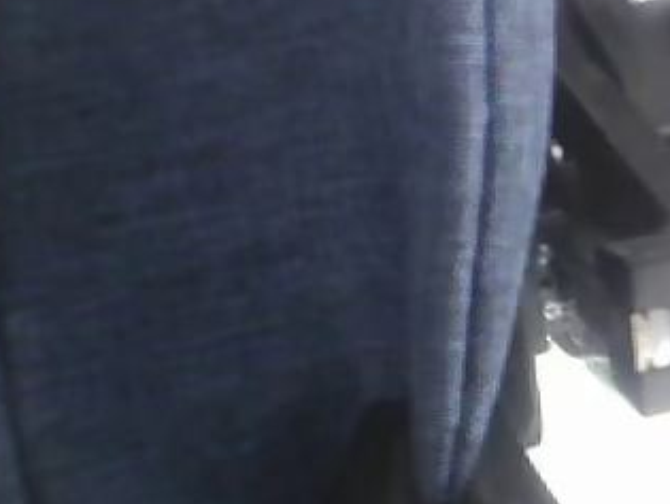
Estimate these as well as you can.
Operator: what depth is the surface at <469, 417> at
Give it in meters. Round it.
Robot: 0.11 meters
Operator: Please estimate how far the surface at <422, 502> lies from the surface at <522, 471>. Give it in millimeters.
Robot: 10 millimeters
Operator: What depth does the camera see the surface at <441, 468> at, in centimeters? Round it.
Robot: 10 centimeters
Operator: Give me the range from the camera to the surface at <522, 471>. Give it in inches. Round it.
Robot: 4 inches
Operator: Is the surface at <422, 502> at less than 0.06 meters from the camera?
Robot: No
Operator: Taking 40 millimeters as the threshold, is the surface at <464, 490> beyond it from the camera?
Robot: Yes
